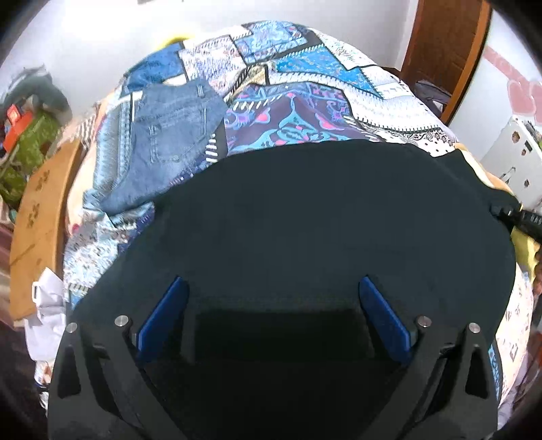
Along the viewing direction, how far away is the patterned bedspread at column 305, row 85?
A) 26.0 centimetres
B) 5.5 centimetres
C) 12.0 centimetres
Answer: A
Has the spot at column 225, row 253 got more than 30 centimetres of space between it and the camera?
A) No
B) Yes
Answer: A
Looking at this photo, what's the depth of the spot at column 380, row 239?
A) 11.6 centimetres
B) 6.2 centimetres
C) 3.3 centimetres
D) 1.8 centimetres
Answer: A
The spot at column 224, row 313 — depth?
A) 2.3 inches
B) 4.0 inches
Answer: B
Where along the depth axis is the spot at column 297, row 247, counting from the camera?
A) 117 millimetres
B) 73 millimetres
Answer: A
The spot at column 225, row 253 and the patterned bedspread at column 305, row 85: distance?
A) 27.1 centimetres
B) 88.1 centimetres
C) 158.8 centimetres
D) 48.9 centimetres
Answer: A
